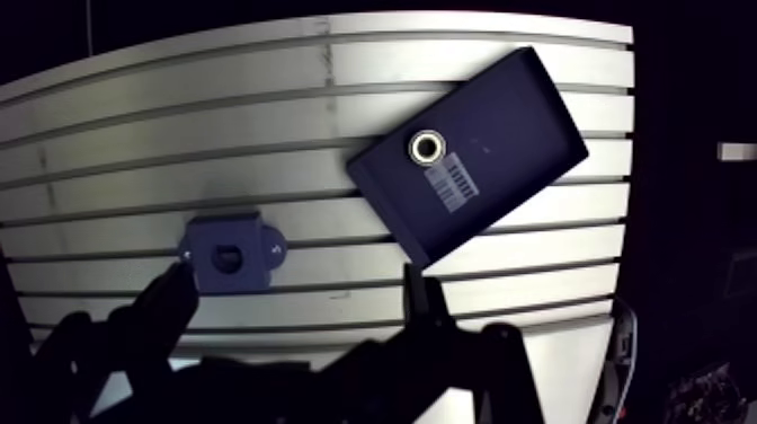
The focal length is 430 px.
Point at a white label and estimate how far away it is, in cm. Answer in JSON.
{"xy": [447, 176], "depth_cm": 41.5}
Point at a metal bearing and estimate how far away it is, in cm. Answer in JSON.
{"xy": [427, 146], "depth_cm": 40.3}
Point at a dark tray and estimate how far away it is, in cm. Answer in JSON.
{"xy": [500, 120], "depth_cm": 40.1}
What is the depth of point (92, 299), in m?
0.45
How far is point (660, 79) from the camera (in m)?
1.31
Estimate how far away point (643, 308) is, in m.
1.61
